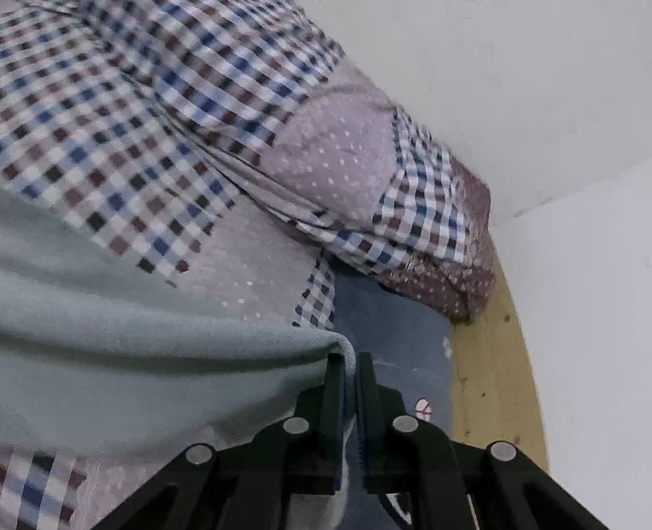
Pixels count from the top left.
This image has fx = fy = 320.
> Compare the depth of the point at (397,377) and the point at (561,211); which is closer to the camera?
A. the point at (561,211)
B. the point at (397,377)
B
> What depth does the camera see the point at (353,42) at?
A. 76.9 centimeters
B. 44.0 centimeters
A
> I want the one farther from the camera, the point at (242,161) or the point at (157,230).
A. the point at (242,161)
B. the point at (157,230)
A
